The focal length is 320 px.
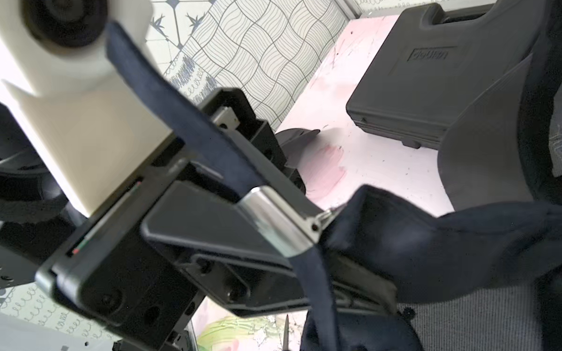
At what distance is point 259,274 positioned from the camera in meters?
0.132

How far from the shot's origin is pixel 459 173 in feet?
0.991

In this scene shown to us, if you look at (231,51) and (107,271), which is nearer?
(107,271)

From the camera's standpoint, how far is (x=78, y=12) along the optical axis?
0.079 meters

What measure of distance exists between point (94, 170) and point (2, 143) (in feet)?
0.243

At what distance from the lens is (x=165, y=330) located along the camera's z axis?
0.429 ft

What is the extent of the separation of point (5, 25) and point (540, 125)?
0.334 metres

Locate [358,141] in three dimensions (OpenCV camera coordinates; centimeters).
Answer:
(13.3, -5.3, 52.4)

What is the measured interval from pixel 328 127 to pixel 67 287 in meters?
0.548

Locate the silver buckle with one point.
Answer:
(277, 222)

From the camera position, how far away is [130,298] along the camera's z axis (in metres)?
0.110

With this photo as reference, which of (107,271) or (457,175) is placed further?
(457,175)

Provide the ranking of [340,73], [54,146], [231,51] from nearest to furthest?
1. [54,146]
2. [340,73]
3. [231,51]

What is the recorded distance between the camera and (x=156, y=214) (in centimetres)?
10.8

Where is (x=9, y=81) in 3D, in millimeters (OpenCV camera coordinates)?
(-61, -20, 80)

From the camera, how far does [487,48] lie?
0.327m

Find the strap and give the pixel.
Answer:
[317,302]

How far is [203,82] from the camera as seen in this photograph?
72.1 centimetres

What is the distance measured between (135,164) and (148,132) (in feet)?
0.041
